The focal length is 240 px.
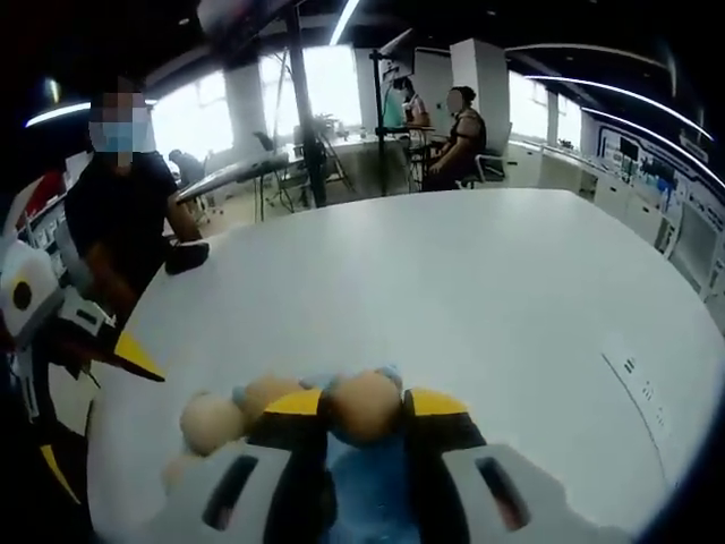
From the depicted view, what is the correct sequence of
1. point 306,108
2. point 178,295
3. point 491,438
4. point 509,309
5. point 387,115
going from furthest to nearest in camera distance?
point 387,115
point 306,108
point 178,295
point 509,309
point 491,438

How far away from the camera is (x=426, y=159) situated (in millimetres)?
2185

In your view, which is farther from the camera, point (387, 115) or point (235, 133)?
point (235, 133)

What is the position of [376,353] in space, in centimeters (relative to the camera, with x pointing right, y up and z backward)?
(0.9, -5.9, -18.7)

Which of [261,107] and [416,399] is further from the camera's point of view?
[261,107]

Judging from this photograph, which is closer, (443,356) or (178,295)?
(443,356)

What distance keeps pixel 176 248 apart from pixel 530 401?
0.526m

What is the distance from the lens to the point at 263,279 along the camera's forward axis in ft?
0.929

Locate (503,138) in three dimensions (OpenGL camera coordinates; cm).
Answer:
(114.7, 117.1, -148.4)

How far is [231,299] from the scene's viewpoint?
25.5 centimetres

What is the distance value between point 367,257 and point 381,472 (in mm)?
243

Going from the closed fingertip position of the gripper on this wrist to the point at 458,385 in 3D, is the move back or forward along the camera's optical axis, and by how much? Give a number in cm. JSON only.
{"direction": "forward", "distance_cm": 2.6}

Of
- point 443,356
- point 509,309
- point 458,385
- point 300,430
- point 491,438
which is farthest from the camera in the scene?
point 509,309

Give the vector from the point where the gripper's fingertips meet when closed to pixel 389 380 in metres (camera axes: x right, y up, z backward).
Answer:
(0.001, 0.004, 0.013)

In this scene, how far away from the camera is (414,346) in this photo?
188mm

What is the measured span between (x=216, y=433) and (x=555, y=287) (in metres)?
0.346

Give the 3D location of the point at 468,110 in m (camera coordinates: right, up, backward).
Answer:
(0.848, 1.394, -1.467)

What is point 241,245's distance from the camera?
37.1 cm

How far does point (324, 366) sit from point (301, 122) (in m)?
0.602

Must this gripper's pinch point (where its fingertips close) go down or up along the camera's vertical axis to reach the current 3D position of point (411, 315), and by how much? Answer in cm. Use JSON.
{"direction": "up", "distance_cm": 2.2}

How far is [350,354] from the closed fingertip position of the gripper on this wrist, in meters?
0.065

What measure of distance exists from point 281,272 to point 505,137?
6.893ft

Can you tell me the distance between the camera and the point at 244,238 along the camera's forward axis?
15.56 inches

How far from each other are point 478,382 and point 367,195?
1.850 metres

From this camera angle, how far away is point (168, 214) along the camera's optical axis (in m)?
0.508

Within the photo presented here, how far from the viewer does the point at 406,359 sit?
179 millimetres

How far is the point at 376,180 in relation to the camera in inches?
69.05
